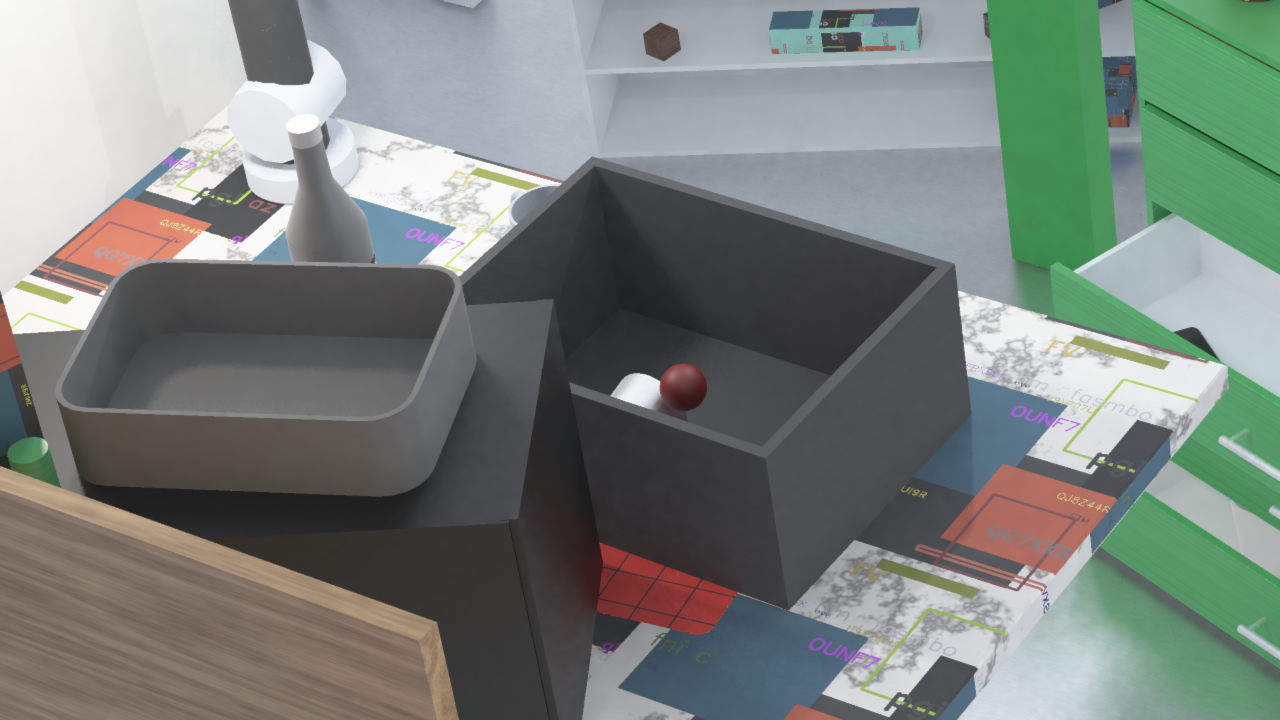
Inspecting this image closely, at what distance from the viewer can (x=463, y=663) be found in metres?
3.174

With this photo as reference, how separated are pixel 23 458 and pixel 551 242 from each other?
683 mm

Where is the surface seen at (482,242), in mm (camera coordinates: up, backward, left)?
(116, -3896, 156)

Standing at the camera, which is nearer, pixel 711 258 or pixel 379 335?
pixel 379 335

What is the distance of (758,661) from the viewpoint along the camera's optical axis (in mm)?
3350

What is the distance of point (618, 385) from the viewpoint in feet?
11.723

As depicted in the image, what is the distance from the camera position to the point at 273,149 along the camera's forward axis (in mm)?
3966

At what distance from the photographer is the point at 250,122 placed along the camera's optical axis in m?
3.955

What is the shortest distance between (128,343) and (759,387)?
63.7 centimetres

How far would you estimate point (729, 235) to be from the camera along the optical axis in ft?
11.858

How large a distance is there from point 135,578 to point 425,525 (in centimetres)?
41.0

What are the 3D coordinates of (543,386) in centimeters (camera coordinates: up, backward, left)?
(-2.2, -323.1, 7.9)

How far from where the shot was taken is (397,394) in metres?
3.226

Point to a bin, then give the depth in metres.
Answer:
[268, 376], 3.270 metres

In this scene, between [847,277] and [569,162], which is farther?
[569,162]

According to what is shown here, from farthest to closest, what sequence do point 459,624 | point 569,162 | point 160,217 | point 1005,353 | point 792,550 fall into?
point 569,162 → point 160,217 → point 1005,353 → point 792,550 → point 459,624

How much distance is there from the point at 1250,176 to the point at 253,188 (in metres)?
1.167

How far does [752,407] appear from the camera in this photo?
3622 millimetres
